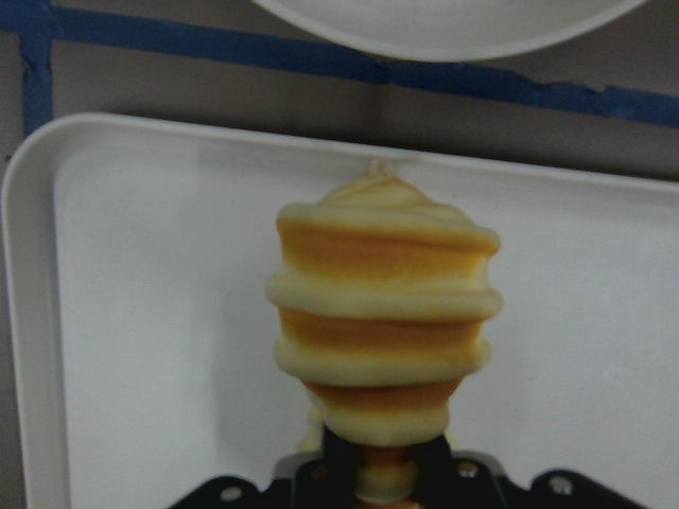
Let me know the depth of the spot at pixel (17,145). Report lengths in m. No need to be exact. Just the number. 0.17
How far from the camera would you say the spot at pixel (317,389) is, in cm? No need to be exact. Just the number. 13
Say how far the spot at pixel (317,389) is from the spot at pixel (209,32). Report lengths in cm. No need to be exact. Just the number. 12
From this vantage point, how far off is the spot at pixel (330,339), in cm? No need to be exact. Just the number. 12
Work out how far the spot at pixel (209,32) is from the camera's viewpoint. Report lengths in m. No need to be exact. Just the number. 0.16
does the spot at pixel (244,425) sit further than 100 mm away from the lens yes
